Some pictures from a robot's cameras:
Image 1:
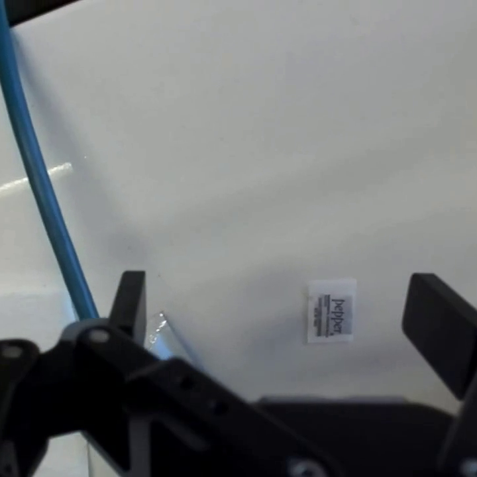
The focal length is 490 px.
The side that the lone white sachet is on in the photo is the right.
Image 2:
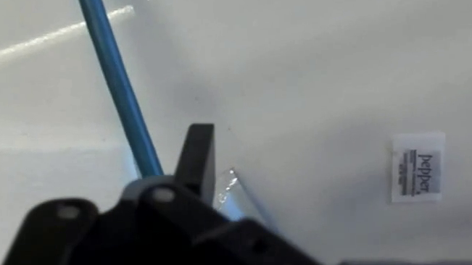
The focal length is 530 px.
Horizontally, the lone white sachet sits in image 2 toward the right.
